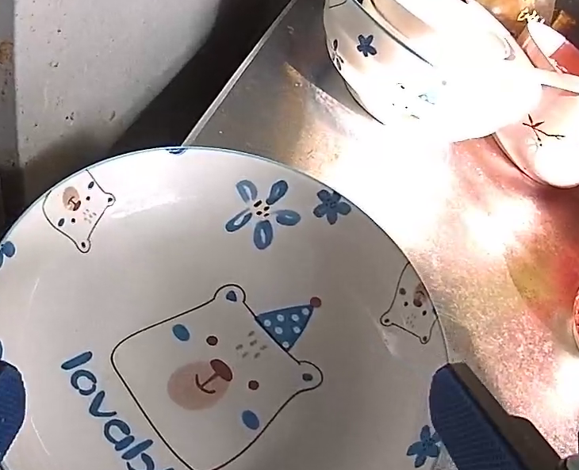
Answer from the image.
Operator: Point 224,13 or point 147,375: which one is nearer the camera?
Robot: point 147,375
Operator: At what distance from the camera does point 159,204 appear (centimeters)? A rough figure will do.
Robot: I'd say 22 centimetres.
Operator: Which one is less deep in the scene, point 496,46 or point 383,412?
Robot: Pretty sure it's point 383,412.
